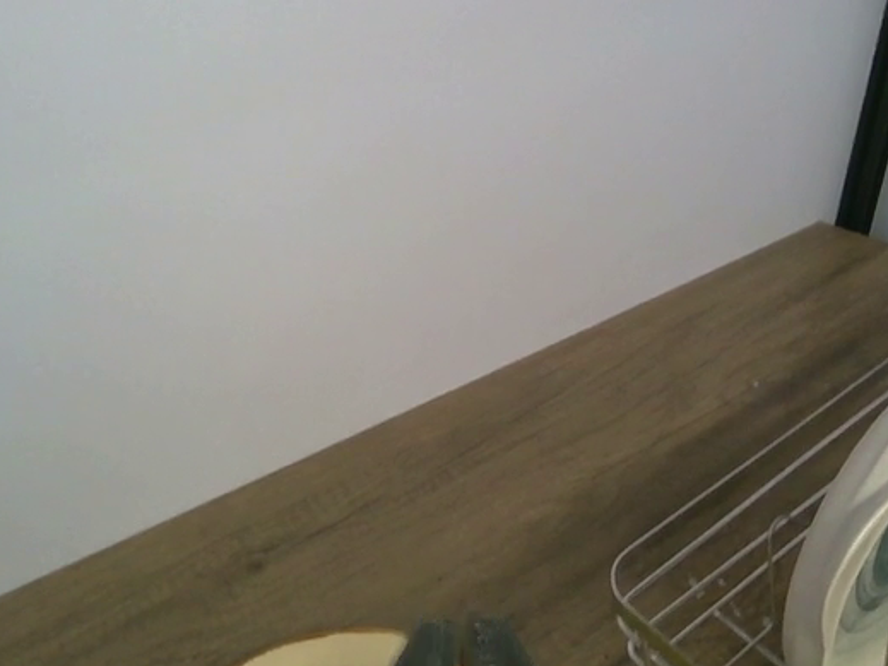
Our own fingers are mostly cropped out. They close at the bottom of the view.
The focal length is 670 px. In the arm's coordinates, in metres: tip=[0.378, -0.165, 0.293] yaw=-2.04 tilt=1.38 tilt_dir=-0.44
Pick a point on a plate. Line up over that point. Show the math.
Plate: pixel (851, 557)
Going straight down, the gripper lands: below the image
Offset right in the image ~ 0.129 m
Offset up in the image ~ 0.109 m
Image right, in the arm's axes = (cos(yaw), sin(yaw)) = (cos(-2.04), sin(-2.04)) = (-0.452, -0.892)
Image up, in the arm's axes = (-sin(yaw), cos(yaw)) = (0.892, -0.452)
Move = offset right * image right + offset up * image up = 0.129 * (-0.452, -0.892) + 0.109 * (0.892, -0.452) = (0.039, -0.164) m
Goal = tip + move = (0.378, -0.165) + (0.039, -0.164) = (0.417, -0.329) m
Distance to move = sqrt(0.039**2 + (-0.164)**2) = 0.169 m
Lined up already (within 0.02 m)? 0.169 >= 0.02, so no
